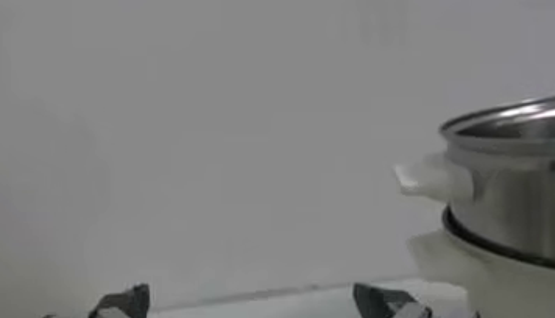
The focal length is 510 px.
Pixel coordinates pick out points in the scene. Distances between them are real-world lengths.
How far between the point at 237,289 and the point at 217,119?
0.751ft

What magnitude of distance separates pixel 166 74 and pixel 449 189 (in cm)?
41.0

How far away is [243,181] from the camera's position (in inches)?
26.08

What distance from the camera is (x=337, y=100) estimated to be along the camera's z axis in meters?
0.653

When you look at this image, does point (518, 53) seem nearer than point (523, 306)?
No

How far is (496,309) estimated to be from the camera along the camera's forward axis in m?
0.322

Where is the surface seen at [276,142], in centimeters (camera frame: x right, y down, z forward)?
(-0.3, -2.0, 65.7)

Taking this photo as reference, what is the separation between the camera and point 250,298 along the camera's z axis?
680mm

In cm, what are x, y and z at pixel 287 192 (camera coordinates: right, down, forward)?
(1.1, 4.4, 66.7)

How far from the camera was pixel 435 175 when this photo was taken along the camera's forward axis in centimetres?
34.9

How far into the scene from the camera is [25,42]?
0.622 metres

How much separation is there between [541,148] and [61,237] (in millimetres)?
583

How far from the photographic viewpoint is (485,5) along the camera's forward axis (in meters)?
0.644

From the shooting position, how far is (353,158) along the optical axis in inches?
26.16

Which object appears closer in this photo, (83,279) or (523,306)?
(523,306)

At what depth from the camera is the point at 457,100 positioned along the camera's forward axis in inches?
25.98

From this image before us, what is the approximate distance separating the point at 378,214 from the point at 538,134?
25.3 cm

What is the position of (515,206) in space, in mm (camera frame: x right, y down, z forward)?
(132, 27, 300)

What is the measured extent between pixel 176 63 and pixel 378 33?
0.250 meters

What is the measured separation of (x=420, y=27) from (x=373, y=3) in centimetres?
6.4
